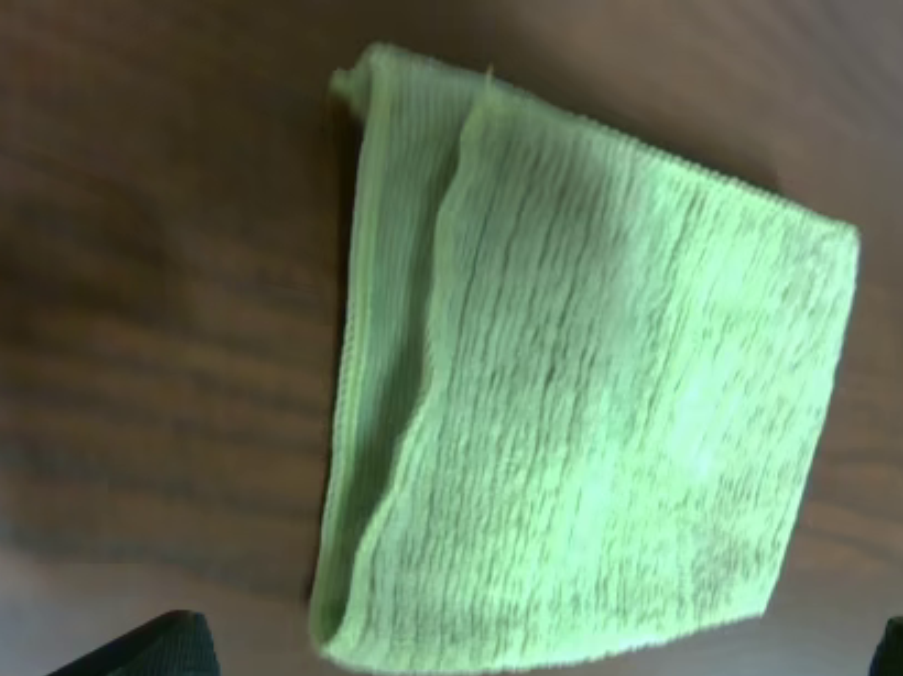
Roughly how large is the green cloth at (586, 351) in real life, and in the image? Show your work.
Actual span ≈ 13.4 cm
Endpoints: (573, 661), (597, 126)
Span in the image = √((597 − 573)² + (661 − 126)²) = 536 px
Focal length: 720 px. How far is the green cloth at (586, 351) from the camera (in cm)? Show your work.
Distance = focal length × actual span / span in the image = 720 × 13.4 / 536 = 18.0 cm
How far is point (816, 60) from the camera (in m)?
0.269
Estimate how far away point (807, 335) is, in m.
0.208
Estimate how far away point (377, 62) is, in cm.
14.8
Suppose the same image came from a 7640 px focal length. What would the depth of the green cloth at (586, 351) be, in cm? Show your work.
Distance = focal length × actual span / span in the image = 7640 × 13.4 / 536 = 191.0 cm
